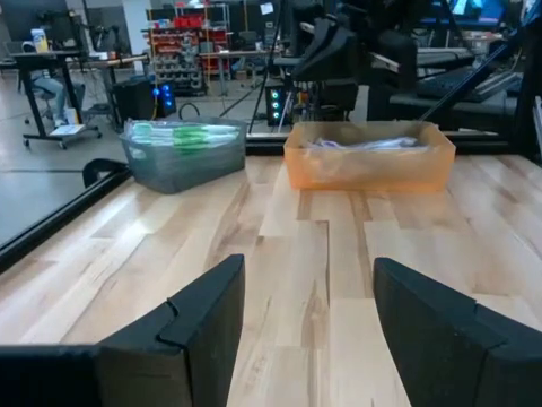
Query: Is the orange bin seen at (370, 170) or pixel (89, 254) the nearer one?
1. pixel (89, 254)
2. the orange bin seen at (370, 170)
Result: 1. pixel (89, 254)
Query: Is pixel (350, 370) or pixel (71, 384) the nearer one?
1. pixel (71, 384)
2. pixel (350, 370)
Result: 1. pixel (71, 384)
Query: Is pixel (281, 241) or pixel (6, 138) the nearer one?
1. pixel (6, 138)
2. pixel (281, 241)
Result: 2. pixel (281, 241)
Query: Is pixel (349, 299) or pixel (322, 378) the nearer one?
1. pixel (322, 378)
2. pixel (349, 299)
Result: 1. pixel (322, 378)
Query: Kindly provide the distance between the orange bin seen at (370, 170) and pixel (6, 138).
1. 5179 mm
2. 1870 mm
3. 2626 mm
4. 3688 mm
Result: 4. 3688 mm
Query: Estimate the real-world distance between pixel (322, 378) and pixel (71, 384).
1. 208 mm
2. 138 mm
3. 313 mm
4. 470 mm
Result: 1. 208 mm
Query: In the actual world, pixel (89, 254) is how far from pixel (350, 370)?
1. 382 mm
2. 170 mm
3. 255 mm
Result: 3. 255 mm
